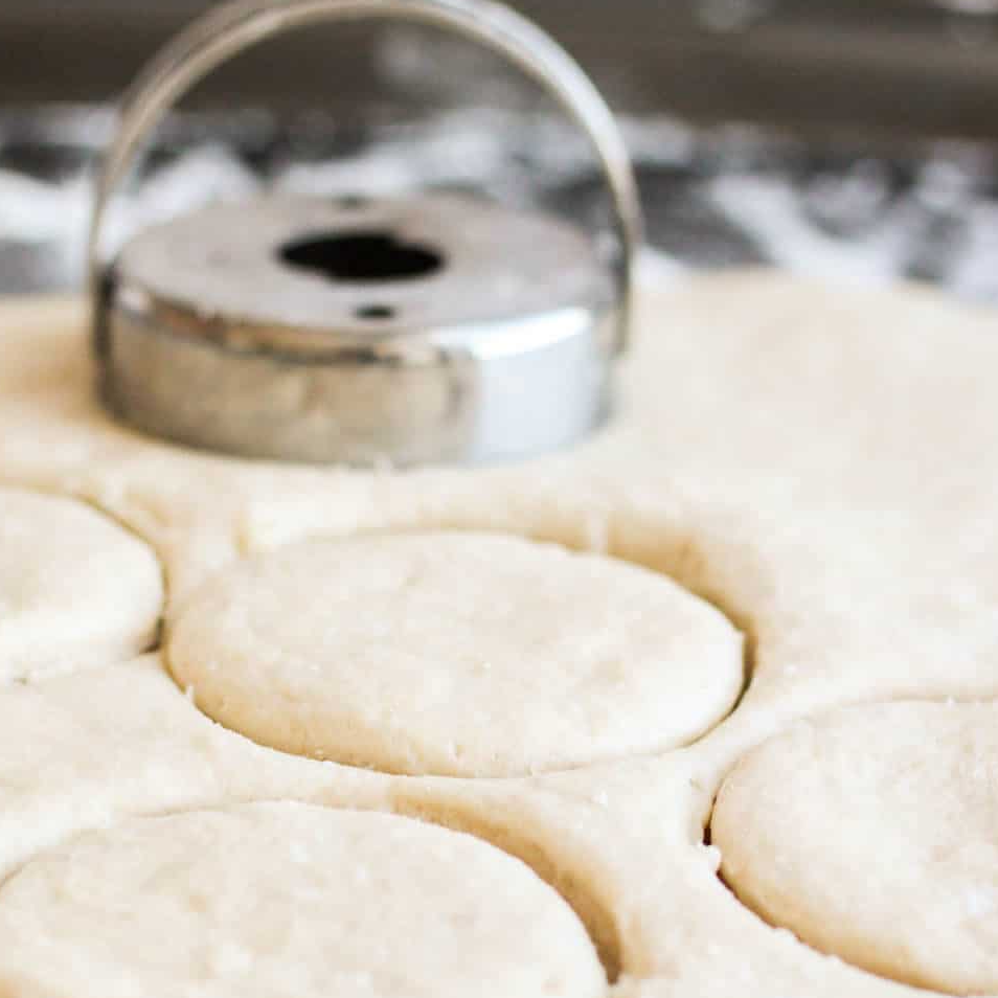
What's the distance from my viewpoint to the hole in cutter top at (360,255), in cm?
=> Relative to the camera, the hole in cutter top at (360,255) sits at a depth of 42.5 cm.
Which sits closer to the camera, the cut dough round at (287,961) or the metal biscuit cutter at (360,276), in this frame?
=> Comparing the cut dough round at (287,961) and the metal biscuit cutter at (360,276), the smaller distance from the camera belongs to the cut dough round.
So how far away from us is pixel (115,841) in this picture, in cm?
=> The distance between the lens and pixel (115,841) is 32.4 cm.
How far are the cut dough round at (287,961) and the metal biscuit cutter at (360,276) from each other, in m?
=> The cut dough round at (287,961) and the metal biscuit cutter at (360,276) are 0.141 m apart.
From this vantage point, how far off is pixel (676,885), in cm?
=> Measured from the camera, pixel (676,885) is 32.3 cm away.
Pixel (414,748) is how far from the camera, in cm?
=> From where the picture was taken, pixel (414,748) is about 34.1 cm away.
